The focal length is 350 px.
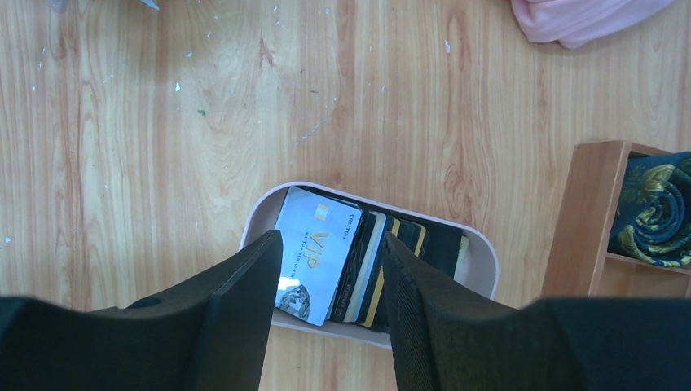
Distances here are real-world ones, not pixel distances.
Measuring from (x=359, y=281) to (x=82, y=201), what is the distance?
215 mm

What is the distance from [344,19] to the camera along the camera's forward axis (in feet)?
0.913

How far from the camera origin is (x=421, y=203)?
0.971 feet

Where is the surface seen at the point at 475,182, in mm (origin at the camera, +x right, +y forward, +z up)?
(115, 302, 10)

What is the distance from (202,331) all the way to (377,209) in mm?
205

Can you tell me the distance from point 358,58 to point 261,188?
0.131 meters

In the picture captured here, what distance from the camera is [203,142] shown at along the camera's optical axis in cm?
26.8

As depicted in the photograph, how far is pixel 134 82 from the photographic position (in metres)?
0.259

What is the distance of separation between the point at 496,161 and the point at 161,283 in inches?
11.51

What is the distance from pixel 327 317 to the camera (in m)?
0.246

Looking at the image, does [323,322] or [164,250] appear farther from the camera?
[164,250]

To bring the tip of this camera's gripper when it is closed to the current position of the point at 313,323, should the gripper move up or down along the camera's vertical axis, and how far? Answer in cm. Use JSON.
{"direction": "down", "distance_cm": 7.1}

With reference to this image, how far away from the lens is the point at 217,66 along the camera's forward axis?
0.267 metres

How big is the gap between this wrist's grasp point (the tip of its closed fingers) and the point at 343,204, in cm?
9.5

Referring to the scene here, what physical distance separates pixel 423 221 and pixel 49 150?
0.283 meters

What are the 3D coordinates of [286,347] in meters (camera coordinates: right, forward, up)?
(-0.046, 0.286, -0.126)

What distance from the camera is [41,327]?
36 mm

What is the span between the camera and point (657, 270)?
305 millimetres

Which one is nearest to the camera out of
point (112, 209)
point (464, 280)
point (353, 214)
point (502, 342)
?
point (502, 342)

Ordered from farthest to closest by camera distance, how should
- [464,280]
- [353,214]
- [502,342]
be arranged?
1. [464,280]
2. [353,214]
3. [502,342]

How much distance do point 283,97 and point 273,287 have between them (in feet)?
0.598

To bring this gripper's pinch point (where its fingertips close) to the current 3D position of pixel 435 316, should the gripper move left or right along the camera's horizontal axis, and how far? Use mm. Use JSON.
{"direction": "right", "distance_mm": 22}

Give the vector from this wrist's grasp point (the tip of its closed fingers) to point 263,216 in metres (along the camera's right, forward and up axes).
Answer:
(-0.050, 0.101, 0.003)

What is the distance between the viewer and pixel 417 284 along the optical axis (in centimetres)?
8.7

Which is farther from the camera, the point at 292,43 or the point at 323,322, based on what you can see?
the point at 292,43

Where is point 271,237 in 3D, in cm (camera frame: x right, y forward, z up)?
(-2.7, 13.3, -1.7)
